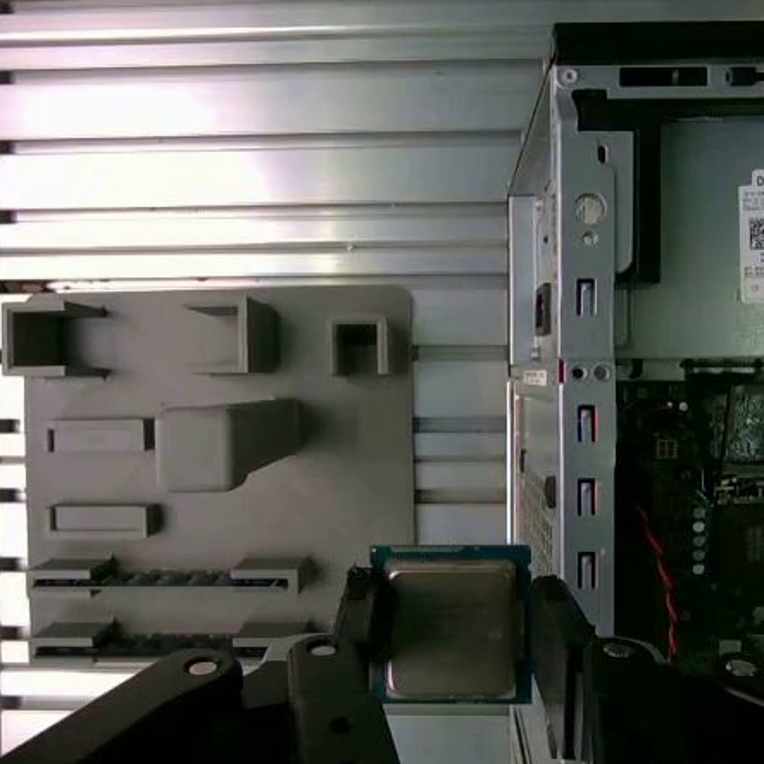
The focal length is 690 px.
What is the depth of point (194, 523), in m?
0.378
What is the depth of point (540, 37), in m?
0.374
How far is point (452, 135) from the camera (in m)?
0.377
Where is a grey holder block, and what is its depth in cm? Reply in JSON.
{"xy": [209, 445], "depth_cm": 23.6}
